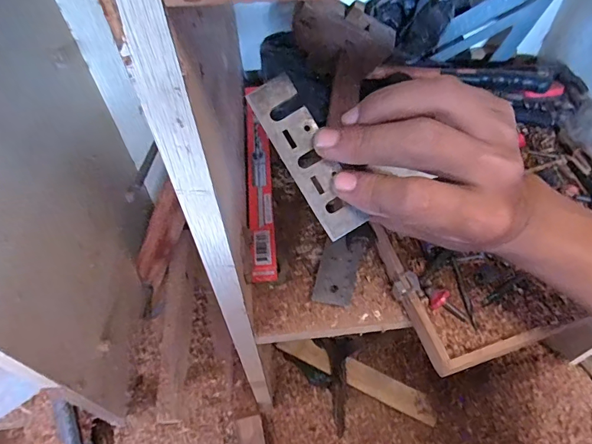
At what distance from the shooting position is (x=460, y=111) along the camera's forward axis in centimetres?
17.5

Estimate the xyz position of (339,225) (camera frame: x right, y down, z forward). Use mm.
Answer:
(22, 2, 205)

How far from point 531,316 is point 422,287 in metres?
0.094

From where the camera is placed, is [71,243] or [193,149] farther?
[71,243]

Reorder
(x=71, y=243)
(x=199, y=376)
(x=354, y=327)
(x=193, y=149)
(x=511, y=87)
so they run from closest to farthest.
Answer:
(x=193, y=149) → (x=354, y=327) → (x=71, y=243) → (x=511, y=87) → (x=199, y=376)

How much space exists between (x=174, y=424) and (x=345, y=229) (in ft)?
1.563

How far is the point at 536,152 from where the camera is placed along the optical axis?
492 millimetres

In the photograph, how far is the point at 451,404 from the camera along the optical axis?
60.0 cm

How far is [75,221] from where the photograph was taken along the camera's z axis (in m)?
0.478

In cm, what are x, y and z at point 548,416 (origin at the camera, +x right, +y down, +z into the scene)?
(33.1, 25.5, 53.0)

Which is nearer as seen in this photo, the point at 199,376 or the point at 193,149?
the point at 193,149

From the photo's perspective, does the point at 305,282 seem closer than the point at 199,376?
Yes

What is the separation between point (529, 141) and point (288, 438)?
1.683ft

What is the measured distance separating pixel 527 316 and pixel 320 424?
38.5cm

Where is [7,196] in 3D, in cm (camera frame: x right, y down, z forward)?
(-24.0, -2.1, 36.7)

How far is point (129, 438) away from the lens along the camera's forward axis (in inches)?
22.48

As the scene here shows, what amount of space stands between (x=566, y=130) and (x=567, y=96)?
0.162ft

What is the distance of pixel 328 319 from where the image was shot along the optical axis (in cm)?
37.6

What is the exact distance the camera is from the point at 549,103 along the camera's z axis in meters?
0.524

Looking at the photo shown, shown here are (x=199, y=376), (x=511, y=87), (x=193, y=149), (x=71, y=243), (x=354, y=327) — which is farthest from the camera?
(x=199, y=376)

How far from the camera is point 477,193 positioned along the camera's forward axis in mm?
175

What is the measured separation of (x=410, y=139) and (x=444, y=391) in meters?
0.553

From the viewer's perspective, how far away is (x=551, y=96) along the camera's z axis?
52.6 centimetres
